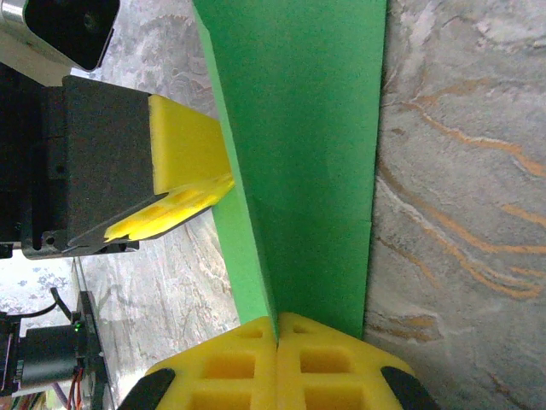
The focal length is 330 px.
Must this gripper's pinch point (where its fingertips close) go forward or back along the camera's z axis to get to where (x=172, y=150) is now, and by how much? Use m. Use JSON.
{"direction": "forward", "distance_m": 0.020}

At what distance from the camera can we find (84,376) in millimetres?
376

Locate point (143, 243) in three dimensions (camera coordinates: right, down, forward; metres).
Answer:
(-0.102, 0.029, 0.259)

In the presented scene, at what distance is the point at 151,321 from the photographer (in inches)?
8.87

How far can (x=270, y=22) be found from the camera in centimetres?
10.8

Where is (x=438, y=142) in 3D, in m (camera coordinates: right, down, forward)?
(0.037, -0.014, 0.074)

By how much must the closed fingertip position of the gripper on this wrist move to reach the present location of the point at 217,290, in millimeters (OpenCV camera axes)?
(-27, 4, 59)

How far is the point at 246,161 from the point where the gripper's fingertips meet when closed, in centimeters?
5.3

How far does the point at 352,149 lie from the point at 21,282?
740 mm

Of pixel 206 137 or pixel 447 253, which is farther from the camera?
pixel 206 137

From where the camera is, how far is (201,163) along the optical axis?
0.390 ft

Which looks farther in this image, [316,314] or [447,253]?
[316,314]

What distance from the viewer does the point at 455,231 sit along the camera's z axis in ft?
0.226

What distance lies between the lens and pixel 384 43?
8.8 centimetres

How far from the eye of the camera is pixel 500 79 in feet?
0.212

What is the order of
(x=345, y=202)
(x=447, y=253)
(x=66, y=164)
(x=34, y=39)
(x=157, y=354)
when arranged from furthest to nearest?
(x=157, y=354), (x=34, y=39), (x=66, y=164), (x=345, y=202), (x=447, y=253)

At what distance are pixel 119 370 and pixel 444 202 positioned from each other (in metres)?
0.312

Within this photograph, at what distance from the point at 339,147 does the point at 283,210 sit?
2.5cm

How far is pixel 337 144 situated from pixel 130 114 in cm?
7.2

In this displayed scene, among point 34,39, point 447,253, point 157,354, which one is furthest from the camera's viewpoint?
point 157,354

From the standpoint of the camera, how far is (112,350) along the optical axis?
1.038ft

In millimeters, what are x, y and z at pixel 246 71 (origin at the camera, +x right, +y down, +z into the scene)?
(-9, -45, 111)

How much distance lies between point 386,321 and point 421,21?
0.239ft

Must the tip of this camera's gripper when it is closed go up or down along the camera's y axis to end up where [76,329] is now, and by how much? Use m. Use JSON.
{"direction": "down", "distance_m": 0.113}

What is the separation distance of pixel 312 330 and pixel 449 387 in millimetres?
30

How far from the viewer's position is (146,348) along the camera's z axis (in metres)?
0.230

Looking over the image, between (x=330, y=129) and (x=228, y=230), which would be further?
(x=228, y=230)
